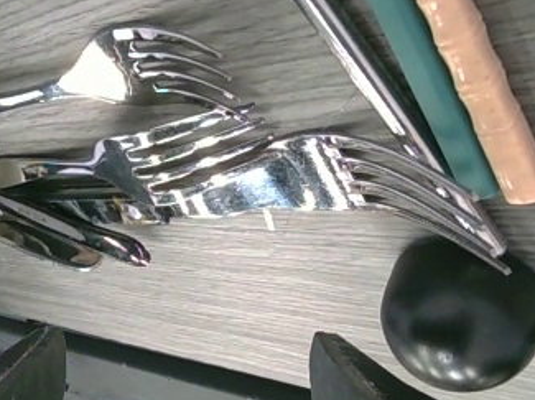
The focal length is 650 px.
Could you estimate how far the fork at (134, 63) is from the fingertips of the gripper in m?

around 0.069 m

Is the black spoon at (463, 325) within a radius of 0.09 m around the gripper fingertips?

yes

